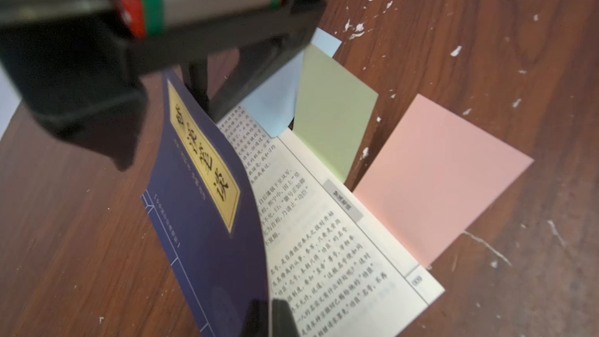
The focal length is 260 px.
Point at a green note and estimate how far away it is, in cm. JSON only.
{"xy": [335, 112], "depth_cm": 18.0}
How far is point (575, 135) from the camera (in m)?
0.127
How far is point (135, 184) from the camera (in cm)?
24.2
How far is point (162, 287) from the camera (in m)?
0.200
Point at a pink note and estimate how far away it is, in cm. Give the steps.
Position in the image: (439, 177)
Edges: (381, 222), (477, 126)
Span in the image = sqrt((477 - 381)**2 + (222 - 126)**2) = 136 px
Real span ~ 7.2 cm
Distance = focal length * real span / span in the image = 260 * 7.2 / 136 = 13.8 cm
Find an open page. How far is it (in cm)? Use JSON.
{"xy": [334, 267], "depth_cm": 15.5}
